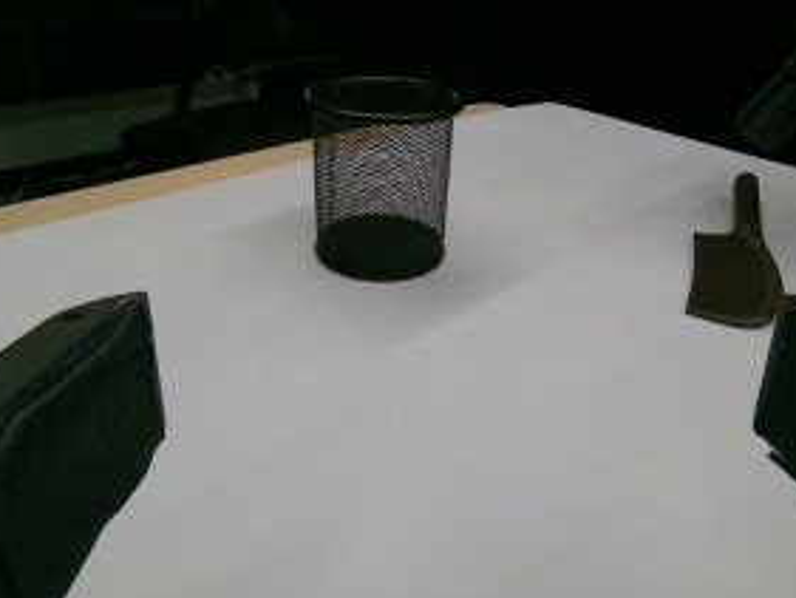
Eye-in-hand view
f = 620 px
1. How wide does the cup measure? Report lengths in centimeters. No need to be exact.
I'd say 8 centimetres.
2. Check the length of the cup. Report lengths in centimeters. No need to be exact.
Probably 13 centimetres.
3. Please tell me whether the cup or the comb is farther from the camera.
I'd go with the comb.
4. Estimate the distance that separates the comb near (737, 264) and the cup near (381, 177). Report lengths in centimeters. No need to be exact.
It comes to 24 centimetres.
